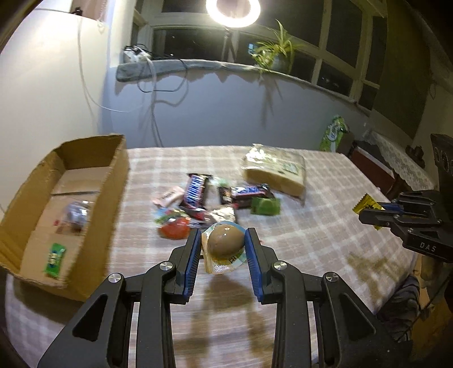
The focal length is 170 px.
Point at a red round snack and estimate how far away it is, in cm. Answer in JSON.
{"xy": [174, 229], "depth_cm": 19.1}
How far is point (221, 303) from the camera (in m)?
0.141
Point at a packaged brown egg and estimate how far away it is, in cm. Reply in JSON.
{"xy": [225, 241], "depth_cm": 11.4}
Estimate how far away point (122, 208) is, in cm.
21.5
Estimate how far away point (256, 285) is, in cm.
7.4
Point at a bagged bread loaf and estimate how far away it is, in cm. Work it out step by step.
Pixel: (276, 172)
Endpoints: (242, 158), (306, 178)
Span in pixels = sqrt((306 - 242)**2 + (178 - 158)**2) = 67 px
True span ~ 11.6 cm
Depth = focal length * true span / span in pixels = 170 * 11.6 / 67 = 29.4 cm
